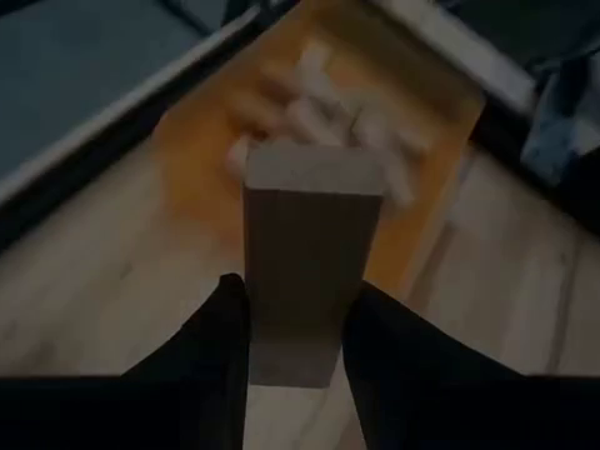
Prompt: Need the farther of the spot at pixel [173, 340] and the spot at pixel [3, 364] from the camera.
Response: The spot at pixel [3, 364] is the farther one.

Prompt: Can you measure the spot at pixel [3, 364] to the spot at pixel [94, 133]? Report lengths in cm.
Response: roughly 16.3 cm

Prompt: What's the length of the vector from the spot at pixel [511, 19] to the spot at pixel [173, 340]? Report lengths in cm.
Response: Roughly 289.5 cm.

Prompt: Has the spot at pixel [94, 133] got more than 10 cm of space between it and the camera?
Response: yes

